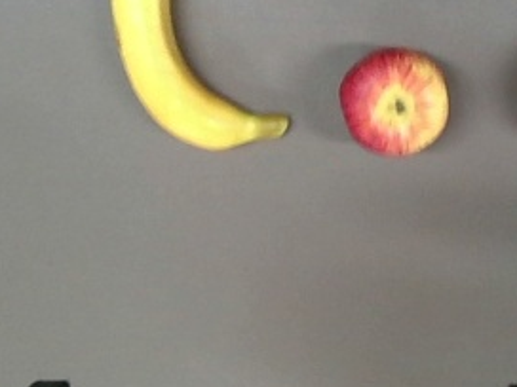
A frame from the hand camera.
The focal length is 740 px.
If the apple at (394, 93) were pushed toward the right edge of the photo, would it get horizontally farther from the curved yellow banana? yes
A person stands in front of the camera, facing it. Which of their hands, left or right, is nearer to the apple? left
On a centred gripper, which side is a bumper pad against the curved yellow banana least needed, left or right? right
